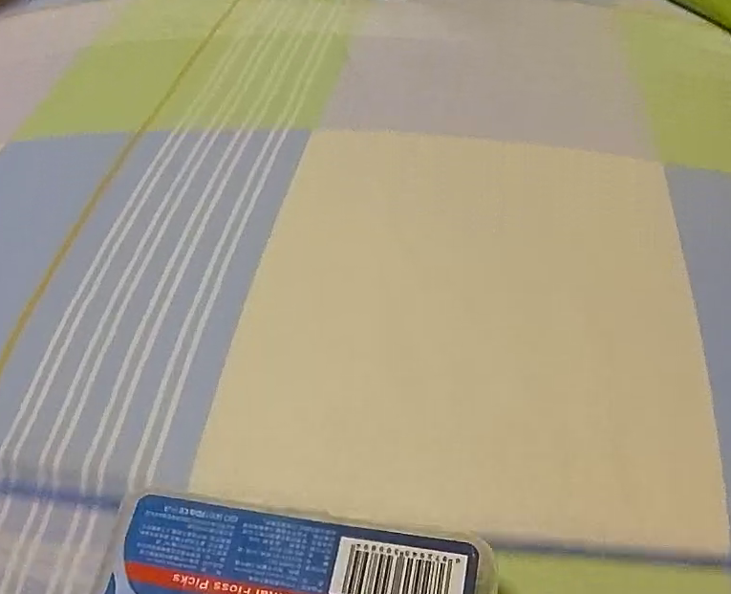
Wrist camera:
Q: Tell me the distance between the camera and pixel column 235, row 34.
A: ~355 millimetres
Q: farther from camera: pixel column 30, row 449 or pixel column 225, row 197?
A: pixel column 225, row 197
Q: Distance from pixel column 41, row 549 to pixel column 225, row 197?
A: ~142 millimetres
Q: Depth reading at pixel column 554, row 214?
A: ~247 millimetres
Q: What is the depth value of pixel column 59, row 521?
A: ~167 millimetres
Q: dist pixel column 554, row 214 to pixel column 380, row 379?
A: ~96 millimetres
Q: Find the depth of pixel column 380, row 379.
A: ~198 millimetres
